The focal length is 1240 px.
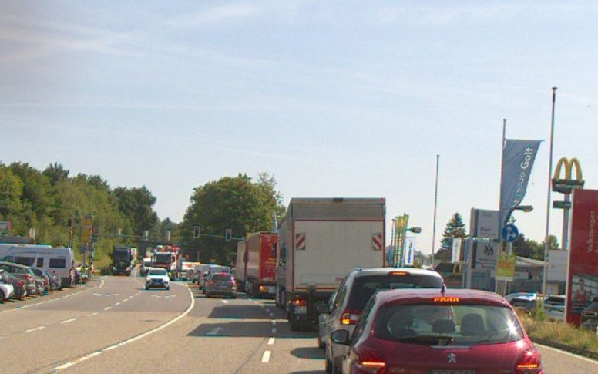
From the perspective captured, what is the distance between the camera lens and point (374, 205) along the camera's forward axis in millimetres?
34680

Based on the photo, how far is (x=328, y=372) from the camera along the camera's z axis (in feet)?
68.9

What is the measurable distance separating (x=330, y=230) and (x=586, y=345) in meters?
8.29

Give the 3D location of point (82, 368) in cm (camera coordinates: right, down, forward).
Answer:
(-365, 291, 2063)

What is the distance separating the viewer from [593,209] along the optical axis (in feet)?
123

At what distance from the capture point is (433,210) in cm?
6588

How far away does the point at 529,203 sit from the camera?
44.3m

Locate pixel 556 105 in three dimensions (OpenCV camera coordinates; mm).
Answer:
(8587, -2571, 42581)

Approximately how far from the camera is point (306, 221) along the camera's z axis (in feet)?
114

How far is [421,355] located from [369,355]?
0.45 metres

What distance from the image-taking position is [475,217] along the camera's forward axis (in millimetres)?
56362

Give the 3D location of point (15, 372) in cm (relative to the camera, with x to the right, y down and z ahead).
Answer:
(-450, 280, 1941)

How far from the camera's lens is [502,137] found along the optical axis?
50450 millimetres

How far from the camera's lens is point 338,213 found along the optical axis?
34.6 metres
